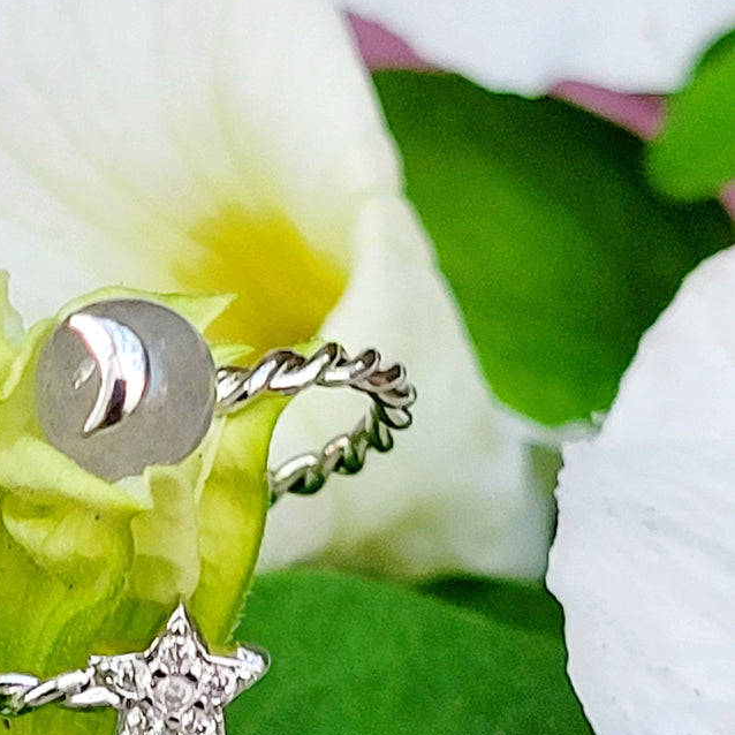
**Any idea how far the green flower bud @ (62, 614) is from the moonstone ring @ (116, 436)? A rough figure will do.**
Approximately 7 millimeters

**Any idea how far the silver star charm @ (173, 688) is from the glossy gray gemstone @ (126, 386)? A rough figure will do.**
Approximately 12 millimeters

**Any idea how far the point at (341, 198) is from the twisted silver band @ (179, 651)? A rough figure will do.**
Approximately 29 millimeters

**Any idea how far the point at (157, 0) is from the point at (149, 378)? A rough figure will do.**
Approximately 35 millimeters

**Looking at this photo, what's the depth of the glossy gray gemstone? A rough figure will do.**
Approximately 73 millimeters

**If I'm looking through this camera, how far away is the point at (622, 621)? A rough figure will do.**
Approximately 87 millimeters

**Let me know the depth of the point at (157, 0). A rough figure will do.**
Approximately 104 millimeters

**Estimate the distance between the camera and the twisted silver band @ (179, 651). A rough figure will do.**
Approximately 81 millimeters

